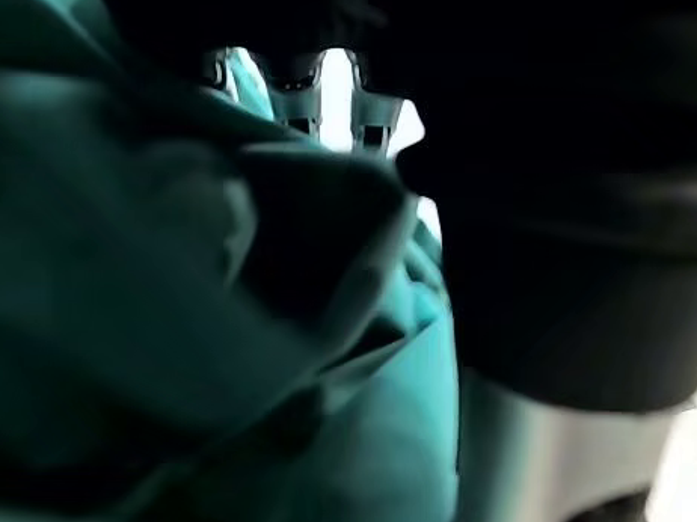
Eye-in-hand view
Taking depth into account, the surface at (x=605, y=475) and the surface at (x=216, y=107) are 10.3 cm apart.
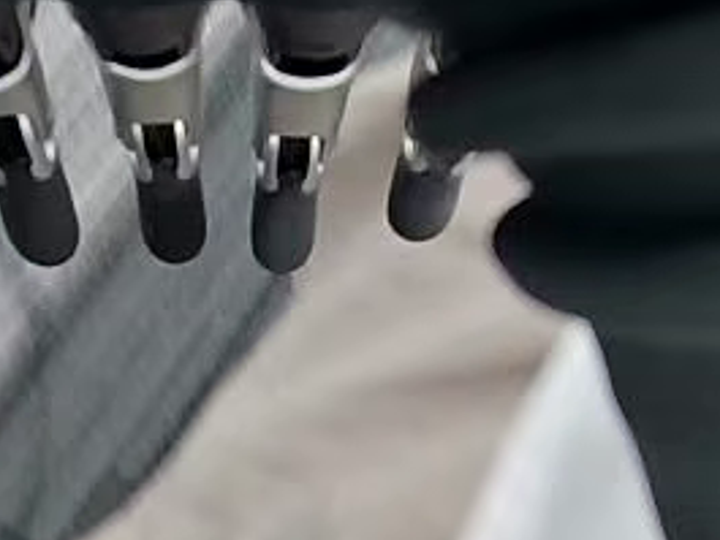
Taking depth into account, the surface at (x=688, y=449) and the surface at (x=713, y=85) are 3.4 cm apart.
